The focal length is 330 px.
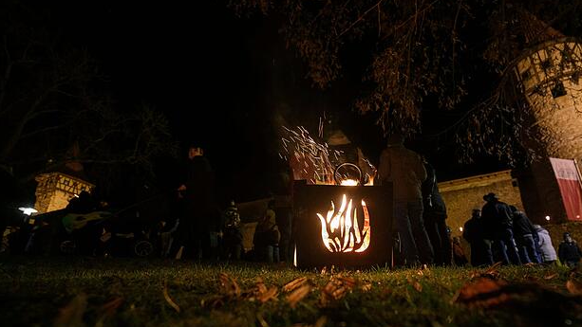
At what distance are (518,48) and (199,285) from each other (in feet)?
21.8

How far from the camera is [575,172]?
19.3m

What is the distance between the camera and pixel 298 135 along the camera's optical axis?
10.9 m

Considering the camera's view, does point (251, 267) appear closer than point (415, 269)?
No

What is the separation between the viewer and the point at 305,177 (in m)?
7.55

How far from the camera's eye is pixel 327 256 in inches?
188

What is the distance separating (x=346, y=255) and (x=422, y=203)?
2.62 m

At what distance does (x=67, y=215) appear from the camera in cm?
981

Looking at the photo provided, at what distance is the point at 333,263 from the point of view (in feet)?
15.4

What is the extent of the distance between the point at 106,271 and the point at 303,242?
9.47ft

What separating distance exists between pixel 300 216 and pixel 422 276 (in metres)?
1.95

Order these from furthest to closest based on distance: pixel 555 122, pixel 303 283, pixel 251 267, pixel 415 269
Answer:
1. pixel 555 122
2. pixel 251 267
3. pixel 415 269
4. pixel 303 283

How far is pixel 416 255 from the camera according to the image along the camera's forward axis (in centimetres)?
576

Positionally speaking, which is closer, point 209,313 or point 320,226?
point 209,313

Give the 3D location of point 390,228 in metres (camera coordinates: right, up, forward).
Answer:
(1.53, -1.00, 4.83)

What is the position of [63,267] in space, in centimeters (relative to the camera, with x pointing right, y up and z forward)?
(-368, -171, 552)

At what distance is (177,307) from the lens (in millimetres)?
2193

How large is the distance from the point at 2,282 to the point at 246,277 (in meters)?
2.28

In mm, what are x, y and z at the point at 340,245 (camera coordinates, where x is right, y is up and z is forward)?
(744, -1214, 4730)

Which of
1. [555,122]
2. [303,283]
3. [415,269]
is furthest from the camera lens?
[555,122]

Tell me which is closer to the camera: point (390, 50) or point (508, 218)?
point (390, 50)

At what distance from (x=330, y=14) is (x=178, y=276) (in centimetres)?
536

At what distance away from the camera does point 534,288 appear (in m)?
1.79
